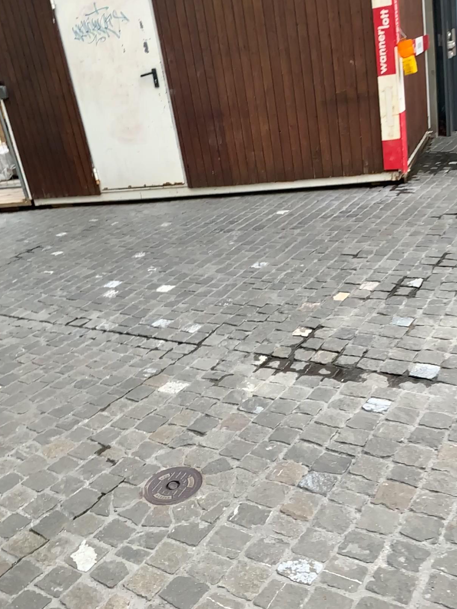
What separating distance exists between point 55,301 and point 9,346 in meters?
0.64

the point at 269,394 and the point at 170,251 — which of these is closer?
the point at 269,394

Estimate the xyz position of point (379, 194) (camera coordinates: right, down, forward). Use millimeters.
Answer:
(1233, -897, 4892)

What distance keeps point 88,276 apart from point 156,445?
2324 mm

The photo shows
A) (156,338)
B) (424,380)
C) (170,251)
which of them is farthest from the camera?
(170,251)

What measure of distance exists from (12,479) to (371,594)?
4.20ft

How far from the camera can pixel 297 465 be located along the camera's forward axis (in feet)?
6.36

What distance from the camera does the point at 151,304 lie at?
11.8ft

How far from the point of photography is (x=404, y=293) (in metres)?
3.10

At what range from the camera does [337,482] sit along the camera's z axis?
1828 millimetres

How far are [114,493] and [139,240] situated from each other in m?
3.18

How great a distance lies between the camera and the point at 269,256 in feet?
13.2

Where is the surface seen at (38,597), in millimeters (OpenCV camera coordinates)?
(-487, 750, 1566)

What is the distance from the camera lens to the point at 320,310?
3106mm

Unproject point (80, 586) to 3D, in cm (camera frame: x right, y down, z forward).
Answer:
(-38, 73, 158)

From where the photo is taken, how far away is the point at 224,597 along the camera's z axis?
4.81 ft

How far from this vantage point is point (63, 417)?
2471 millimetres

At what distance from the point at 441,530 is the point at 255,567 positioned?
0.49 metres

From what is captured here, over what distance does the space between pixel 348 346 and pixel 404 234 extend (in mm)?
1532

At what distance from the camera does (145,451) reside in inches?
84.7

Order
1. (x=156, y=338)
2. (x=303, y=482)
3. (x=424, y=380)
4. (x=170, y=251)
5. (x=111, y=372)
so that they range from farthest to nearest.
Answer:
1. (x=170, y=251)
2. (x=156, y=338)
3. (x=111, y=372)
4. (x=424, y=380)
5. (x=303, y=482)
